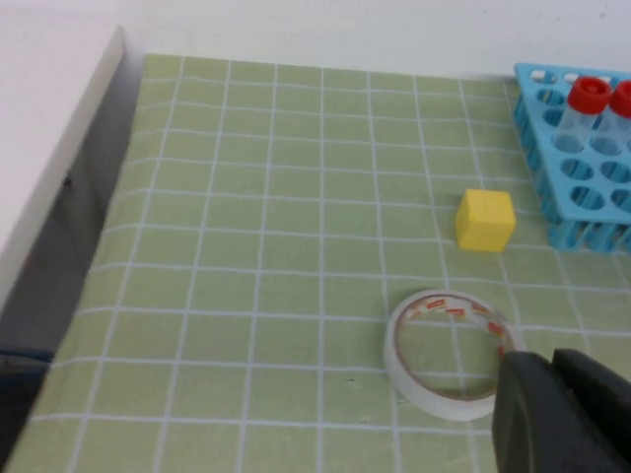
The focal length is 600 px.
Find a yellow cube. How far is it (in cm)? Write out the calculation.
Location: (485, 216)
Opposite edges: (483, 250), (487, 190)
Apparent size = √((487 - 483)² + (250 - 190)²) = 60 px
True size ≈ 5.2 cm
Depth = focal length × true size / apparent size = 600 × 5.2 / 60 = 52.0 cm
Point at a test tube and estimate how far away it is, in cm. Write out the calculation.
Location: (590, 94)
Opposite edges: (562, 150), (598, 78)
Apparent size = √((598 - 562)² + (150 - 78)²) = 80 px
True size ≈ 6.7 cm
Depth = focal length × true size / apparent size = 600 × 6.7 / 80 = 50.2 cm
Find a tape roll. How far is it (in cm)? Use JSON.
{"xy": [460, 304], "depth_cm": 46.3}
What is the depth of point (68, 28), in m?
0.644
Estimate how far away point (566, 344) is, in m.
0.461
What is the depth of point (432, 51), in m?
0.682
